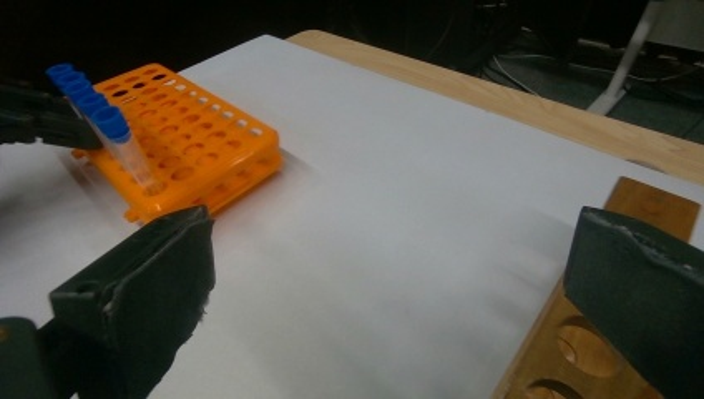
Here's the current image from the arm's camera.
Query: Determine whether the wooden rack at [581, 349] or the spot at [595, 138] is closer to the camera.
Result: That's the wooden rack at [581, 349].
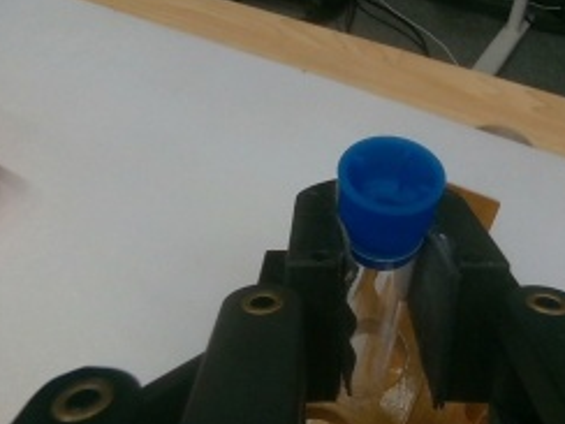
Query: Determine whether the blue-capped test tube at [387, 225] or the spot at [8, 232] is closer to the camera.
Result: That's the blue-capped test tube at [387, 225].
